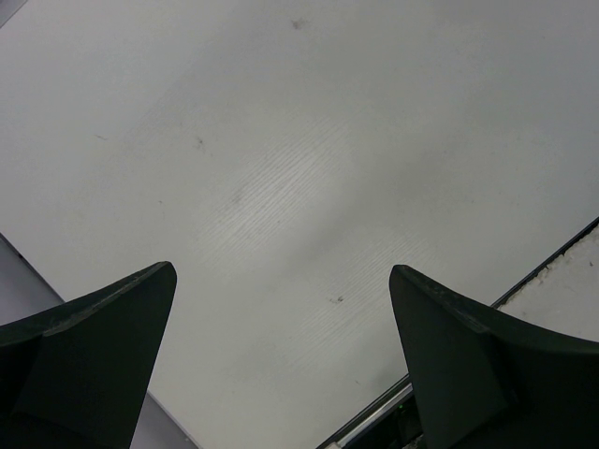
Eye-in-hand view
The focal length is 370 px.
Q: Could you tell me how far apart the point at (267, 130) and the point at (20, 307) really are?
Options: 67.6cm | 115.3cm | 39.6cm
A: 39.6cm
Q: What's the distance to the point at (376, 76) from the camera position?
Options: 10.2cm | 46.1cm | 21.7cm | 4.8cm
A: 46.1cm
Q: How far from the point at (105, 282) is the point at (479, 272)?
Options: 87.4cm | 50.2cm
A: 50.2cm
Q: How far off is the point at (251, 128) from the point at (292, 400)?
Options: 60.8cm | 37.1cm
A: 37.1cm
